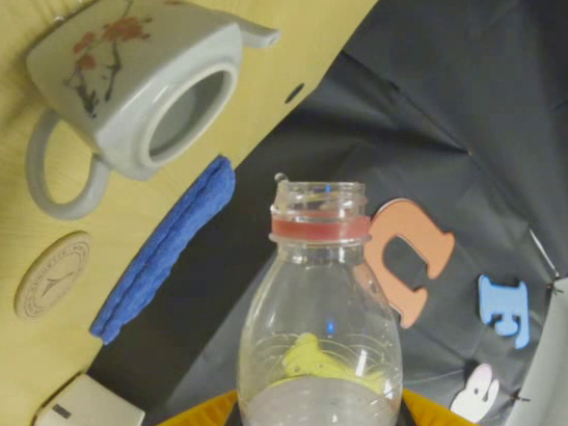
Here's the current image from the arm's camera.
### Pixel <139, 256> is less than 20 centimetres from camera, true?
nope

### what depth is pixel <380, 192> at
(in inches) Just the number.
36.8

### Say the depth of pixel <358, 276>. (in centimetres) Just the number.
10.3

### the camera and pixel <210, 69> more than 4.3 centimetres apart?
yep

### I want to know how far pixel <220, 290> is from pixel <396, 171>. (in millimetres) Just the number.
653

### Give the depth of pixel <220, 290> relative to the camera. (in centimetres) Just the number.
70.5

